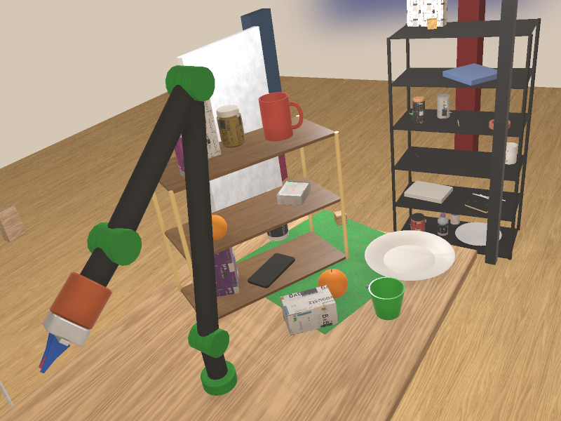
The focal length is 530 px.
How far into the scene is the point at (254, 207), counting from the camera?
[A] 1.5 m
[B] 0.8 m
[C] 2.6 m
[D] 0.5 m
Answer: A
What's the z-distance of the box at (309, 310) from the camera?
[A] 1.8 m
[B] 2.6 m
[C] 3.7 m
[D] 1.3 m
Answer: D
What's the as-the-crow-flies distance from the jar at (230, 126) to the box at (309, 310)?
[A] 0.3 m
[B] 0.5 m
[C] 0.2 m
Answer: B
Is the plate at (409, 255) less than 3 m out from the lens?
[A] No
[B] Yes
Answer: B
